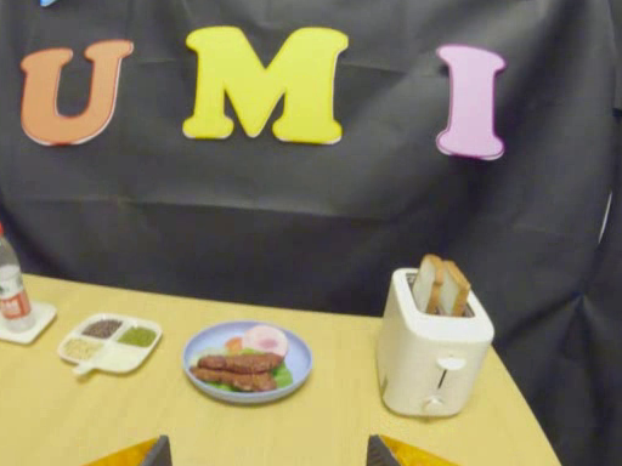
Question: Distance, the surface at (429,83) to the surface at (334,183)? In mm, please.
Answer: 331 mm.

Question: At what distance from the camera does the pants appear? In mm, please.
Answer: Pants not visible.

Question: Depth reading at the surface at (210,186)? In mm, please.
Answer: 800 mm.

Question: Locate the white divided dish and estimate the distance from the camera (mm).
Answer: (111,342), 540 mm

